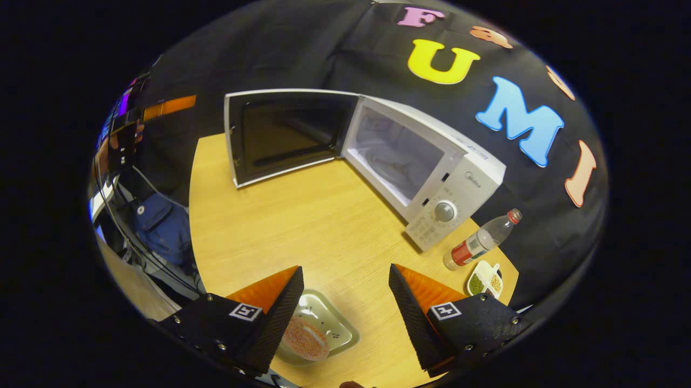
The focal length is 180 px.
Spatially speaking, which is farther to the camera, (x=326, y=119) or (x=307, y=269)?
(x=326, y=119)

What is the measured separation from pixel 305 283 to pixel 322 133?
1.337 feet

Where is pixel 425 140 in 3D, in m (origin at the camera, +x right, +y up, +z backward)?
(0.168, 0.138, -0.325)

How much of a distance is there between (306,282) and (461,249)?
32.2 centimetres

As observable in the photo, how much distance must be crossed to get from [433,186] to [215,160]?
0.608m

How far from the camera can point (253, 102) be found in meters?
0.244

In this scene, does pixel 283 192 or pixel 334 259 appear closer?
pixel 334 259

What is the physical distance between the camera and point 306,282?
0.814 ft

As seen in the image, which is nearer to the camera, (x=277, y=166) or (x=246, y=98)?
(x=246, y=98)

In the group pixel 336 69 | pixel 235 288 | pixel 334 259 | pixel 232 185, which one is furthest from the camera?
pixel 336 69

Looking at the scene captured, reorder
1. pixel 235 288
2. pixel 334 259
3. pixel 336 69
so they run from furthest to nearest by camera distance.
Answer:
pixel 336 69 → pixel 334 259 → pixel 235 288

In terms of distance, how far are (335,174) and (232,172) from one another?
28.1 centimetres

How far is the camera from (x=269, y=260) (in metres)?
0.261

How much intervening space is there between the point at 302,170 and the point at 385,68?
2.478ft

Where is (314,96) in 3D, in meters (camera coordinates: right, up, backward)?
(-0.071, 0.260, -0.325)

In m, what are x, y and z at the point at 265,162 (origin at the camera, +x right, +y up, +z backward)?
(-0.191, 0.096, -0.374)

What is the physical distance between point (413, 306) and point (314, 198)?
353 millimetres

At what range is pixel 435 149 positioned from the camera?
306 millimetres

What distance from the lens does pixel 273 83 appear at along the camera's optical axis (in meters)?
0.894

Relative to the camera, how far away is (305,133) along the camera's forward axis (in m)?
0.401

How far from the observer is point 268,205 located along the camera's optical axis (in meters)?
0.356

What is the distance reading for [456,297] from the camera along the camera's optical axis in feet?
0.254

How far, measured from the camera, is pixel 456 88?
0.468 m
